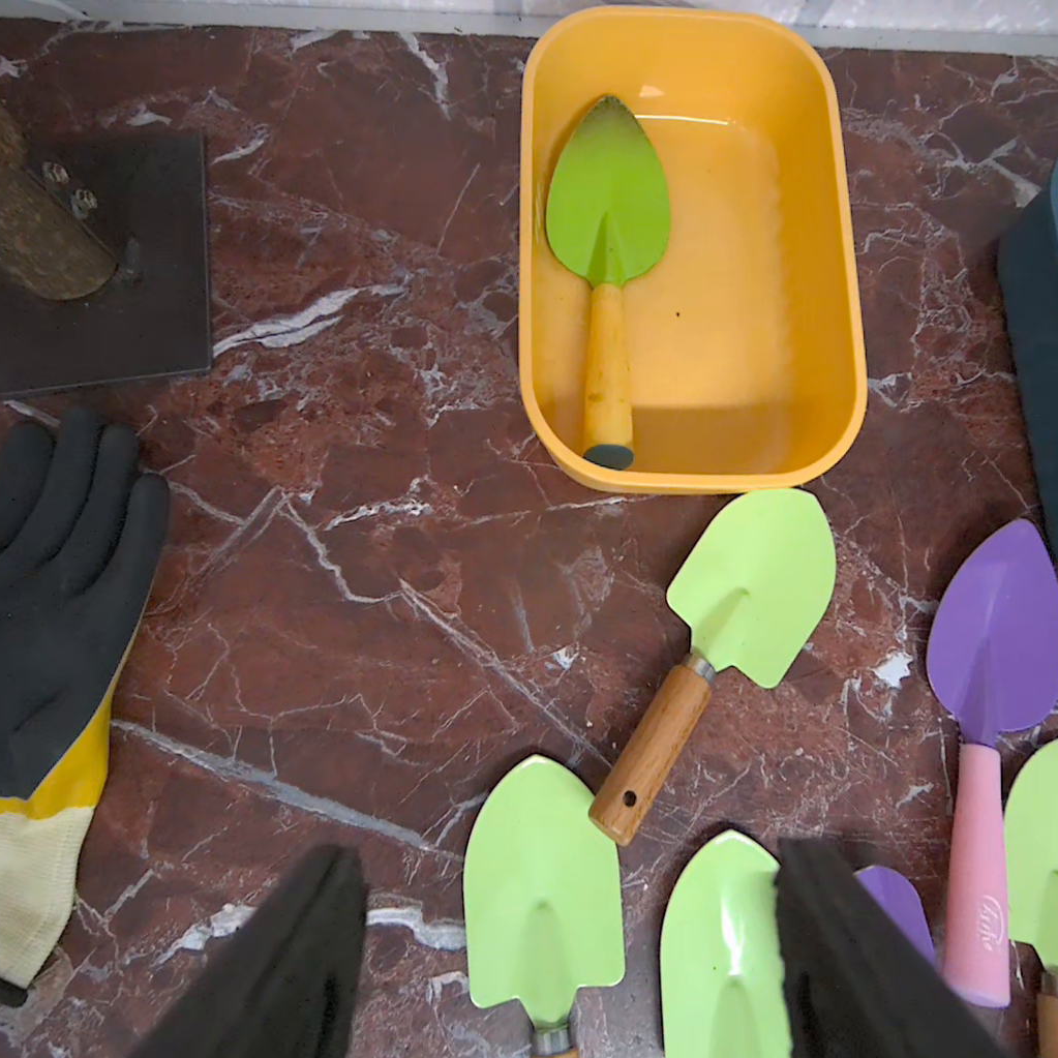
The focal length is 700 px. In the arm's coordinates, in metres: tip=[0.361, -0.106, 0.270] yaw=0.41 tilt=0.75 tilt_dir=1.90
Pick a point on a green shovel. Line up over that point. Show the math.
Green shovel: pixel (539, 882)
Where the gripper would land: (522, 747)
Gap right in the picture ≈ 0.009 m
Gap up in the picture ≈ -0.056 m
Picture right, in the arm's axes = (cos(yaw), sin(yaw)) = (cos(0.41), sin(0.41)) = (0.917, 0.399)
Picture up, in the arm's axes = (-sin(yaw), cos(yaw)) = (-0.399, 0.917)
Move = gap right · picture right + gap up · picture up = 0.009 · (0.917, 0.399) + (-0.056) · (-0.399, 0.917) = (0.031, -0.048) m
Target = tip + move = (0.361, -0.106) + (0.031, -0.048) = (0.392, -0.154) m
Length of the move = √(0.031² + (-0.048)²) = 0.057 m
Lined up before moving (within 0.02 m)? 0.057 ≥ 0.02, so no
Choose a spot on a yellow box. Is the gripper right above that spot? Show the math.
Yellow box: pixel (746, 343)
Where the gripper would land: (522, 747)
Gap right in the picture ≈ 0.123 m
Gap up in the picture ≈ 0.204 m
Picture right, in the arm's axes = (cos(yaw), sin(yaw)) = (cos(0.41), sin(0.41)) = (0.917, 0.399)
Picture up, in the arm's axes = (-sin(yaw), cos(yaw)) = (-0.399, 0.917)
Move = gap right · picture right + gap up · picture up = 0.123 · (0.917, 0.399) + 0.204 · (-0.399, 0.917) = (0.031, 0.236) m
Target = tip + move = (0.361, -0.106) + (0.031, 0.236) = (0.392, 0.130) m
Length of the move = √(0.031² + 0.236²) = 0.238 m
Lined up (within 0.02 m)? 0.238 ≥ 0.02, so no
